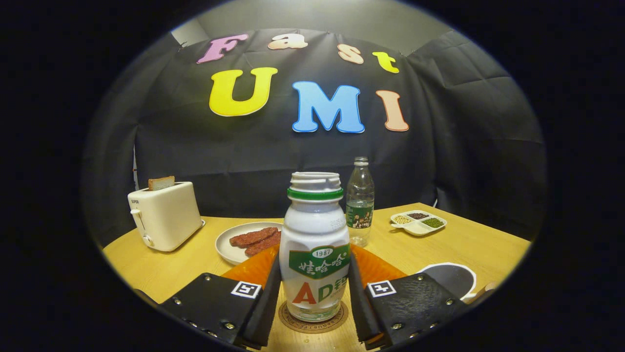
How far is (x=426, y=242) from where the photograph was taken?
31.3 cm

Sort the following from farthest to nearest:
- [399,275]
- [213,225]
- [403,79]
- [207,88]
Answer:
[403,79] > [207,88] > [213,225] > [399,275]

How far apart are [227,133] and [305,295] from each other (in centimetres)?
70.5

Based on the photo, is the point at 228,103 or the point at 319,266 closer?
the point at 319,266

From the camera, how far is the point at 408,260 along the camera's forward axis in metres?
0.256

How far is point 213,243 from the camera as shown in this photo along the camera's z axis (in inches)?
12.32

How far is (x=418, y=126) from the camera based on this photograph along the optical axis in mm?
756

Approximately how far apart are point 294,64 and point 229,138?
1.799 feet

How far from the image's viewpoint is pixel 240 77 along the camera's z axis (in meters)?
0.547

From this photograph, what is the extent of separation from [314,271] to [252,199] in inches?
24.34

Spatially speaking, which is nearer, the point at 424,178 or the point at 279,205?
the point at 279,205

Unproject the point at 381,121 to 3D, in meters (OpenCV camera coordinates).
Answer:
(0.330, -0.362, 0.732)

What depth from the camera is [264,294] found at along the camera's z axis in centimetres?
6.4

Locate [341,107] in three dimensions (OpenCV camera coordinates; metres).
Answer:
(0.112, -0.409, 0.686)

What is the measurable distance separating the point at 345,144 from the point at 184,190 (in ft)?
2.196

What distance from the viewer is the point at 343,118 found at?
2.282ft

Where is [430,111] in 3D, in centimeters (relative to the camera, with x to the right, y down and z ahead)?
(71.3, -51.1, 72.7)

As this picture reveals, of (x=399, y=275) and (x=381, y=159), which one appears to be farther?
(x=381, y=159)

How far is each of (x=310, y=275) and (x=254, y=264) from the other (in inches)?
1.68

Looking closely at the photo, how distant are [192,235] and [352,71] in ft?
3.610

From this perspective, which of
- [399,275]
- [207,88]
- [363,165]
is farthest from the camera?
[207,88]

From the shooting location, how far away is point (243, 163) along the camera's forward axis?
2.028ft

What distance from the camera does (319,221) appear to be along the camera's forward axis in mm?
98
